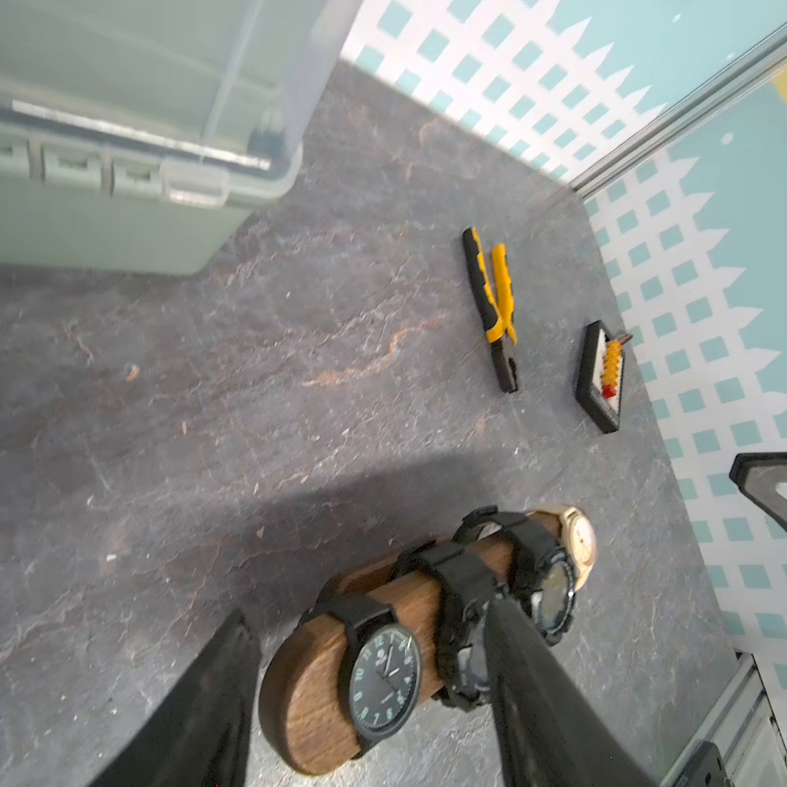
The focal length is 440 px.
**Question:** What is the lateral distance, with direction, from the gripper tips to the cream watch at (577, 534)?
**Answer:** Right: 137 mm.

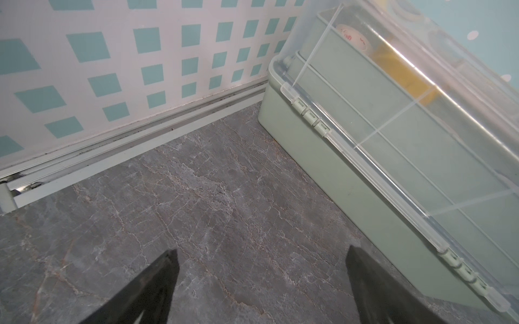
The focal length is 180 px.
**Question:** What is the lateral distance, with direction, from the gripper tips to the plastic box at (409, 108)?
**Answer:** Right: 142 mm.

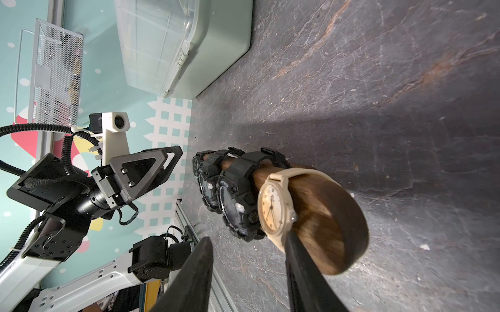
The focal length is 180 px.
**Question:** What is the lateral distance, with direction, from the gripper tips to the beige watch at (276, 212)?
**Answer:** Right: 17 mm.

